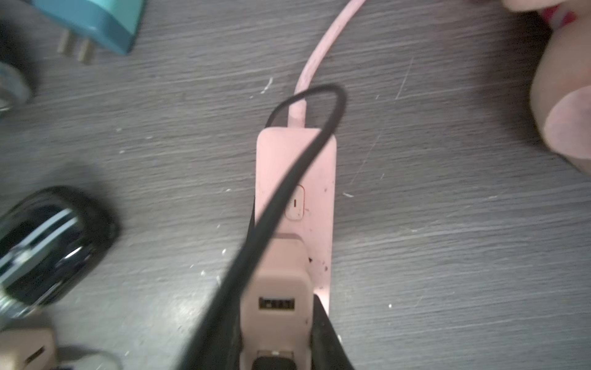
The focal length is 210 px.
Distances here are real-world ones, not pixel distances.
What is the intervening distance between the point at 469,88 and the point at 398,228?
0.10m

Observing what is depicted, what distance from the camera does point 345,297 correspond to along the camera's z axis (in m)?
0.15

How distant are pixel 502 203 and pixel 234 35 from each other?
8.34 inches

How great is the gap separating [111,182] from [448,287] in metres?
0.25

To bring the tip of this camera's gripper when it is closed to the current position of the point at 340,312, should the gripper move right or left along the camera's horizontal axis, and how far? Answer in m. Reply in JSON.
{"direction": "right", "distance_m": 0.040}

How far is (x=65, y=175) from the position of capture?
0.15m

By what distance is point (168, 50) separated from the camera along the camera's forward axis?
0.463ft

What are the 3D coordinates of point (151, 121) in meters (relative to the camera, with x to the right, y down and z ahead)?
(-0.093, -0.042, 0.144)

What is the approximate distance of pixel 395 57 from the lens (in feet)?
0.45

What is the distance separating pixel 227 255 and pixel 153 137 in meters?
0.09

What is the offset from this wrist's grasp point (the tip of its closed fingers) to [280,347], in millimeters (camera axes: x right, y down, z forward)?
(-2, -3, -30)

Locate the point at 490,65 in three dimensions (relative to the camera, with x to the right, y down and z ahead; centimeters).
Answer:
(13.5, -7.4, 13.6)

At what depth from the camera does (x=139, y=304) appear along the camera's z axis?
15.2 cm

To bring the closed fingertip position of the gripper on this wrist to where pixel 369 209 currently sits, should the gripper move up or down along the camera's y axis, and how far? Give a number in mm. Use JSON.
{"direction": "up", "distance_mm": 36}

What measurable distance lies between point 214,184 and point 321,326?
110 mm

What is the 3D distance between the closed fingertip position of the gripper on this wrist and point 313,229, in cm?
3.4

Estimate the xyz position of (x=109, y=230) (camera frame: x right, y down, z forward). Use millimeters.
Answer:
(-118, 28, 139)

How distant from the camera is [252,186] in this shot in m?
0.15

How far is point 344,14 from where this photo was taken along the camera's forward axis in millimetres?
134

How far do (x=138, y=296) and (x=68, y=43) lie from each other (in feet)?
0.57

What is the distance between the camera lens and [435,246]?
145mm

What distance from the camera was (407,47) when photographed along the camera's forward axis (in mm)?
137
